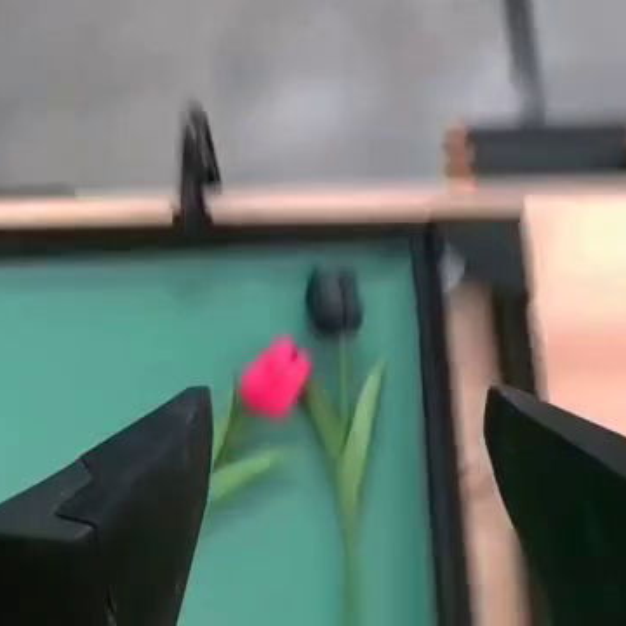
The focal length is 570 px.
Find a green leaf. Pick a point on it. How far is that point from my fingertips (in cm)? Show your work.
Where the fingertips would meet: pixel (363, 409), depth ~ 10.9 cm
Green leaf: pixel (353, 461), depth ~ 34.9 cm
Ahead = object depth - fingertip depth = 34.9 - 10.9 = 24.0 cm
Right of the fingertips ~ 1.8 cm
Down from the fingertips ~ 7.3 cm
Distance = sqrt(ahead**2 + right**2 + down**2) = sqrt(24.0**2 + 1.8**2 + 7.3**2) = 25.2 cm
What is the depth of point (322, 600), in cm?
33.6
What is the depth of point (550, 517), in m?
0.083
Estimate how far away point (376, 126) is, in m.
1.367
